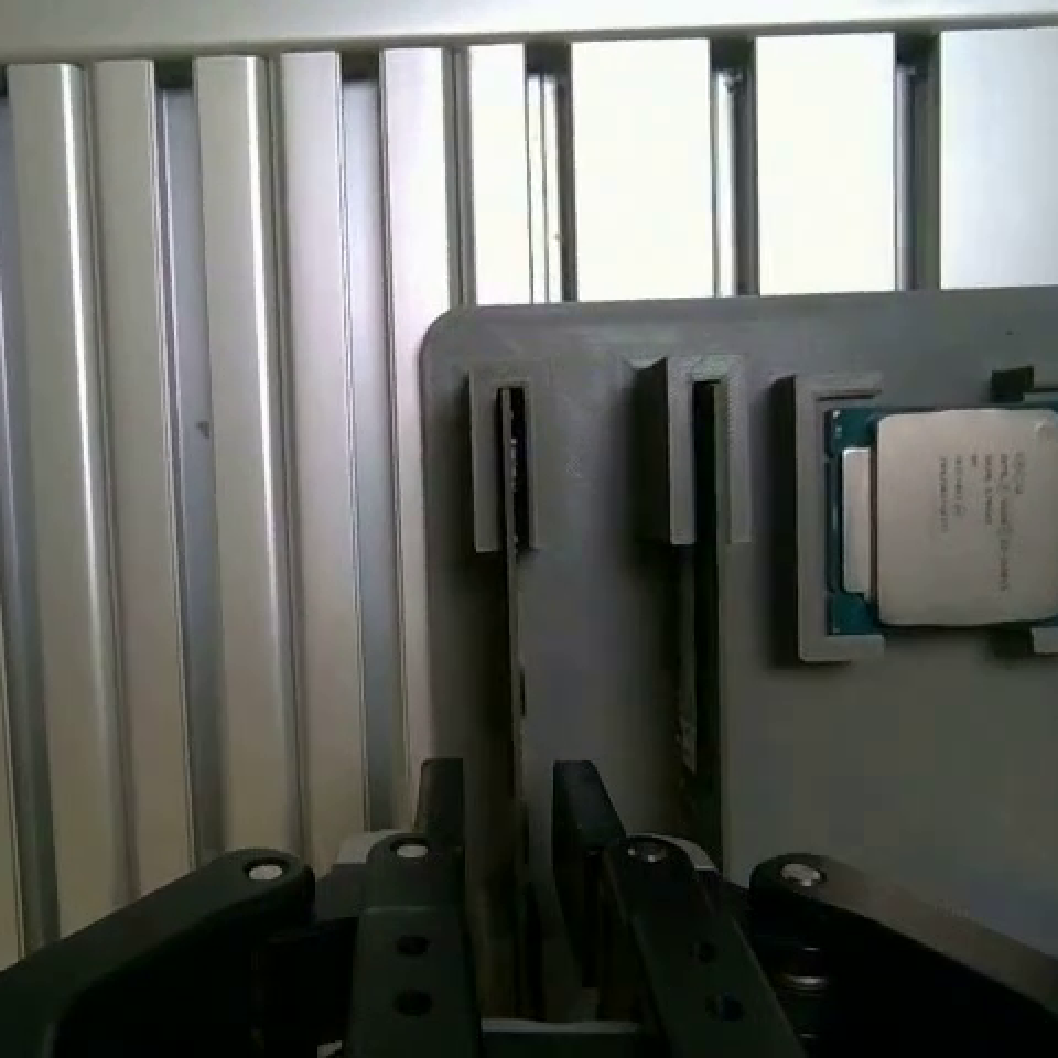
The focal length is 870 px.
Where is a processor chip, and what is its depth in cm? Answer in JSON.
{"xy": [973, 479], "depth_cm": 16.8}
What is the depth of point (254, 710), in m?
0.20
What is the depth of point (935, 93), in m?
0.19
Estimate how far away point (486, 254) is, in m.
0.19
